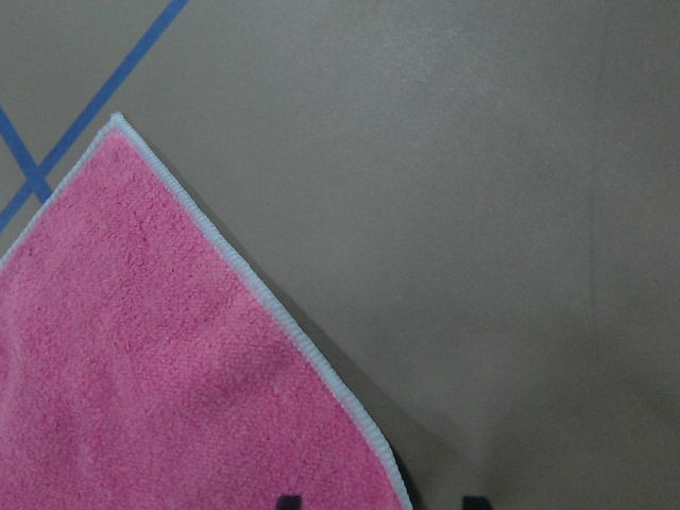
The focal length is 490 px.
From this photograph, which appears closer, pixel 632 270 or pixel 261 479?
pixel 632 270

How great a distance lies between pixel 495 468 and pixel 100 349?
178 mm

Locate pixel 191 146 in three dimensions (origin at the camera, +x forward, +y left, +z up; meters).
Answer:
(0.233, 0.071, 0.051)

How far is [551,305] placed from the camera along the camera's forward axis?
0.534 ft

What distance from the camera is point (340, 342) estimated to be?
0.617ft

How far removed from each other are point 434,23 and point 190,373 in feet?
0.571

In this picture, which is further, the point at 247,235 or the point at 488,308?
the point at 247,235

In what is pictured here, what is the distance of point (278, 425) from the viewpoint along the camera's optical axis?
0.189m

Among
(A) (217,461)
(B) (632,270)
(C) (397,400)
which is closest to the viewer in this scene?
(B) (632,270)

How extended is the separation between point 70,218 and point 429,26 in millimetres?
196

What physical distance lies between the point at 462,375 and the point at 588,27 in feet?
0.427

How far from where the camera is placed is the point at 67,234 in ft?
0.818

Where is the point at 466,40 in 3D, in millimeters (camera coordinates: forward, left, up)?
(188, -49, 82)

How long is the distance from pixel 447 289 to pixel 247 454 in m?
0.102

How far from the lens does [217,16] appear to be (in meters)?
0.241

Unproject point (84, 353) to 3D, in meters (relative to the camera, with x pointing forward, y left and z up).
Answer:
(0.232, 0.121, -0.048)

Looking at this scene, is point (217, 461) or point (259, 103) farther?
point (259, 103)

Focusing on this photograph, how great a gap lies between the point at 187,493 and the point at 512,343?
143 millimetres

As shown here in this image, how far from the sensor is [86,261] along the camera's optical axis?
24.1cm

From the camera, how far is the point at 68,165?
10.44 inches

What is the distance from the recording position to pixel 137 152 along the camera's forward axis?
9.47 inches

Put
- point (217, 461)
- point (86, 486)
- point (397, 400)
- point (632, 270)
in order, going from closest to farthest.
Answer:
point (632, 270), point (397, 400), point (217, 461), point (86, 486)

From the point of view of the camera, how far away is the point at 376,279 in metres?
0.187
